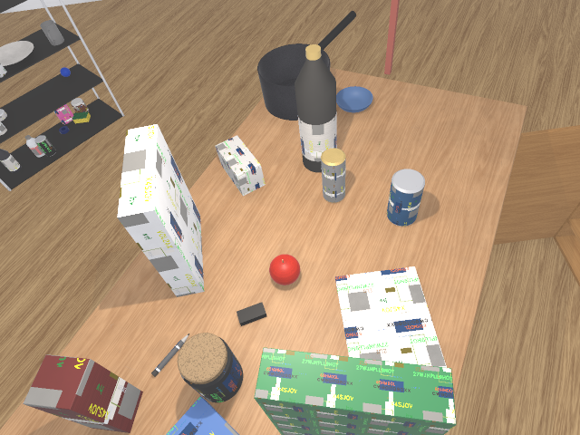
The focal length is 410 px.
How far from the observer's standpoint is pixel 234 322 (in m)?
0.807

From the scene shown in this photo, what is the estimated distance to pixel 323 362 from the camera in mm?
444

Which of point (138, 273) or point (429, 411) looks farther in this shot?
point (138, 273)

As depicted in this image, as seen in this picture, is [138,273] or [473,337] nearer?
[138,273]

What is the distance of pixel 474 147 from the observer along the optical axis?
101.7 centimetres

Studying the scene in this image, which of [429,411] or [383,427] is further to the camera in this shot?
[383,427]

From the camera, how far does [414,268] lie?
824 mm

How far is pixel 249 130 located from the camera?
114.2cm

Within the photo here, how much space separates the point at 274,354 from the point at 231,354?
0.778 ft

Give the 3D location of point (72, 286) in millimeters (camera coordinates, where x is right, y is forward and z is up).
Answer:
(-1051, 1955, -334)

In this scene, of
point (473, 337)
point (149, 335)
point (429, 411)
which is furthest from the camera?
point (473, 337)

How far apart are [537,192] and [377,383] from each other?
1454mm

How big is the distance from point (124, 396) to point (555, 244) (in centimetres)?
187.7

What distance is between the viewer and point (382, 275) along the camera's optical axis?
2.697 ft

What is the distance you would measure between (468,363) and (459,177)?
93.7 cm

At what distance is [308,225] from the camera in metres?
0.928

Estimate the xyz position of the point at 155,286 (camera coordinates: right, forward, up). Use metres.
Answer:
(-0.290, 0.873, -0.149)

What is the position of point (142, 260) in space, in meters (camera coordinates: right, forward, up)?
(-0.333, 0.917, -0.097)

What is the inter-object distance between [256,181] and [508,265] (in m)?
1.350

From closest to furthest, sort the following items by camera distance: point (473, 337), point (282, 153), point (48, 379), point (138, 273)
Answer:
point (48, 379), point (138, 273), point (282, 153), point (473, 337)

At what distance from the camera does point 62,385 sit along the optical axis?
569 millimetres

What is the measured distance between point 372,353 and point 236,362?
244 millimetres

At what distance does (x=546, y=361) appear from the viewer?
1542mm
